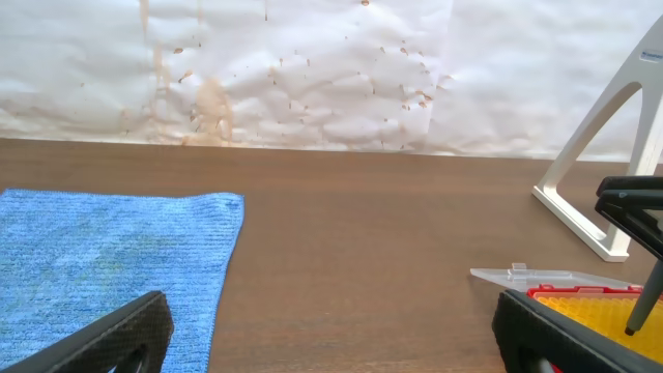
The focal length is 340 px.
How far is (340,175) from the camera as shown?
52.8 cm

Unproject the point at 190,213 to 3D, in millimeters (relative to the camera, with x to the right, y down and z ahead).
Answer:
(-159, 31, 398)

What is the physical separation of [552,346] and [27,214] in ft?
1.569

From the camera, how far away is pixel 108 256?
0.327 m

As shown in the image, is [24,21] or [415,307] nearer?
[415,307]

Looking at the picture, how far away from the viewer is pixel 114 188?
433 millimetres

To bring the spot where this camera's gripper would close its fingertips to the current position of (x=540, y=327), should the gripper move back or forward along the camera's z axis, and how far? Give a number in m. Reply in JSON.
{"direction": "back", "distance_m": 0.024}

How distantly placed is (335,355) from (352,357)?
0.046 ft

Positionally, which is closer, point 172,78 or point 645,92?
point 645,92

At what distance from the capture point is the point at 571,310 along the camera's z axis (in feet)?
0.891

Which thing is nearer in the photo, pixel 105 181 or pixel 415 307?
pixel 415 307

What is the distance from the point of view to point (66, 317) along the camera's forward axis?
26.6 centimetres

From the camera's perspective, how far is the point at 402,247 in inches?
15.34

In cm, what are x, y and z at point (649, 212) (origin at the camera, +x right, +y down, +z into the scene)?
(19.9, 1.5, 20.4)

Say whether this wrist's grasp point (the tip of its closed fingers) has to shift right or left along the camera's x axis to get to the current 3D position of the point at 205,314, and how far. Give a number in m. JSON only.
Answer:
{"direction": "left", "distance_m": 0.100}

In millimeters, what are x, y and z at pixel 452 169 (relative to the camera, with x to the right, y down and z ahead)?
(225, -32, 588)

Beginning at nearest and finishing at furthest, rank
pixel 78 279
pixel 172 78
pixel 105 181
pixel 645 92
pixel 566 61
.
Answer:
1. pixel 78 279
2. pixel 645 92
3. pixel 105 181
4. pixel 172 78
5. pixel 566 61

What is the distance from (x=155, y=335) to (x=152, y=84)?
0.524 metres

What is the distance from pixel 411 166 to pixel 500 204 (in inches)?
6.03

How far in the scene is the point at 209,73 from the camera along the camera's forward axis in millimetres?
527

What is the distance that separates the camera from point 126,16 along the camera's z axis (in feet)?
1.546

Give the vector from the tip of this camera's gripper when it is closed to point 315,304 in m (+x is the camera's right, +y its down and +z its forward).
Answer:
(-0.008, 0.071, 0.210)

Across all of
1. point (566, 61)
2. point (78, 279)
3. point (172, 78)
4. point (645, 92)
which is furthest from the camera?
point (566, 61)

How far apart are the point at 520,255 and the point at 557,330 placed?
378mm

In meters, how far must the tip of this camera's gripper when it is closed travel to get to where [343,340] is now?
0.203

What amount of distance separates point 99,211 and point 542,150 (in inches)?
29.69

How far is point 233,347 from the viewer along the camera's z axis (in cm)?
26.2
